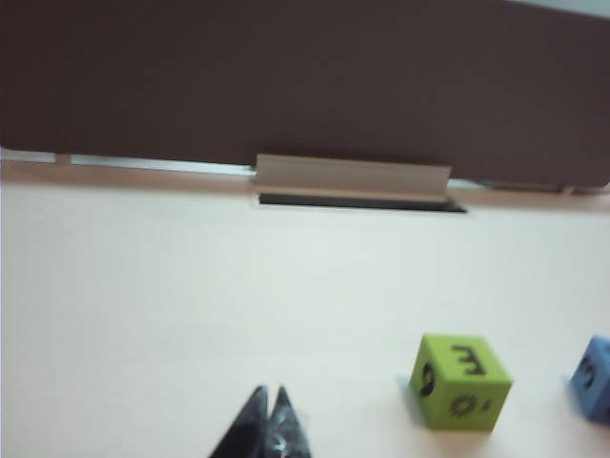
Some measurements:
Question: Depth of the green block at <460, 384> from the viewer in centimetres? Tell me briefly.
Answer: Around 31.0 centimeters.

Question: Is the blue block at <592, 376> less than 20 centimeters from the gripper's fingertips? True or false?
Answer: false

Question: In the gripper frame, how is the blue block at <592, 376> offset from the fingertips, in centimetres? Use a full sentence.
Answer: The gripper should go 23.9 centimeters to the right, 20.2 centimeters down and 19.4 centimeters forward.

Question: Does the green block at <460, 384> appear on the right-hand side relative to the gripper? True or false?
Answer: true

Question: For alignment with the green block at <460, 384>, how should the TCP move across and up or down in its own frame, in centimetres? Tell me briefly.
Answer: Move 11.3 centimeters to the right and 16.7 centimeters down.

